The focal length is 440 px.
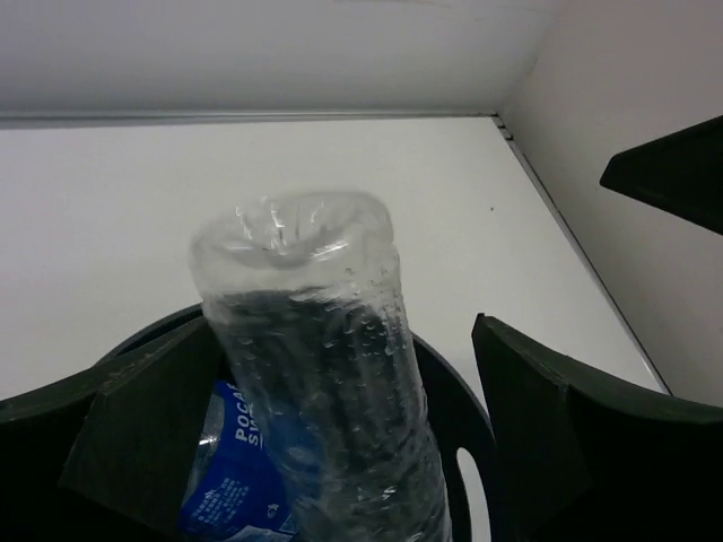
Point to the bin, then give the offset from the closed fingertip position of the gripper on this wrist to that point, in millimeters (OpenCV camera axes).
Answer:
[451,372], offset (48, 30, 64)

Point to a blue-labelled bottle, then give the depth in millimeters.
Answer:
(233, 475), 170 millimeters

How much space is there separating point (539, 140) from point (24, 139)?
73.4 cm

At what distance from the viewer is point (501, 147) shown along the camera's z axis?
72.6cm

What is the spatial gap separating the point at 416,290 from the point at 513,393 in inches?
16.48

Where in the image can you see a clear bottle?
(305, 372)

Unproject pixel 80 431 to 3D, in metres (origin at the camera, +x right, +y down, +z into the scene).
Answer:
(-0.051, 0.029, 0.078)

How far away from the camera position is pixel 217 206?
1.694 feet

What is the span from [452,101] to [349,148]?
0.242 m

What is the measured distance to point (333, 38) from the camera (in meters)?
0.590

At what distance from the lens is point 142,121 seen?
1.823 ft

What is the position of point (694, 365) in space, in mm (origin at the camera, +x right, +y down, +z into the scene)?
(434, 124, 578)

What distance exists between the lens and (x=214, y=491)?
0.164 m

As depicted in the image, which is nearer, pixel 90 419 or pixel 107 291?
pixel 90 419

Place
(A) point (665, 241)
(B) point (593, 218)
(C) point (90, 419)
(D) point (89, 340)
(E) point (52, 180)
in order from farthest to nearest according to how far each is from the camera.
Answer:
(B) point (593, 218) → (A) point (665, 241) → (E) point (52, 180) → (D) point (89, 340) → (C) point (90, 419)

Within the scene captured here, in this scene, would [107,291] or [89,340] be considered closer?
[89,340]

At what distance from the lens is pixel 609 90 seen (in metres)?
0.627

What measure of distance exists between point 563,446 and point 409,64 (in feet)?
2.212

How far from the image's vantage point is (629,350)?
573mm

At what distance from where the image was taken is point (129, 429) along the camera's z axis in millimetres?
93
